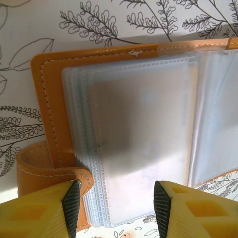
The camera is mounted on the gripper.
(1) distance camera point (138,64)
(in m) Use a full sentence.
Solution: From where the picture was taken, point (138,64) is about 0.086 m away.
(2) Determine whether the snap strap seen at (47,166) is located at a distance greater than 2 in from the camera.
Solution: Yes
